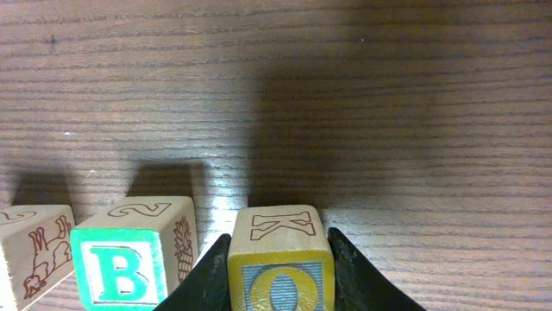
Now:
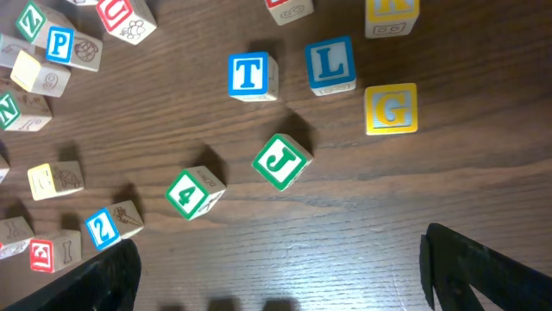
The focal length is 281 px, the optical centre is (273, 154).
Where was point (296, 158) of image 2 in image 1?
out of view
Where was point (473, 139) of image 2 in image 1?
out of view
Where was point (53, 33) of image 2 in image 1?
out of view
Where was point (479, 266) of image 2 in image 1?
on the gripper
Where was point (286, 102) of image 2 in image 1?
out of view
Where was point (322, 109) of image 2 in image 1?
out of view
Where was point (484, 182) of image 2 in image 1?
out of view
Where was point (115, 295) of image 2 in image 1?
on the gripper
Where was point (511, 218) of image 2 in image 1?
out of view
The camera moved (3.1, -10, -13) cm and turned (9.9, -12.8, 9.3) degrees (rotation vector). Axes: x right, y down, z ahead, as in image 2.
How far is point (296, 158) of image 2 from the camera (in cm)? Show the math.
Match in image 1: out of view, so can't triangulate
Depth: about 19.2 cm
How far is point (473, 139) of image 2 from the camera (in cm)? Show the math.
Match in image 1: out of view, so can't triangulate
Depth: about 18.8 cm
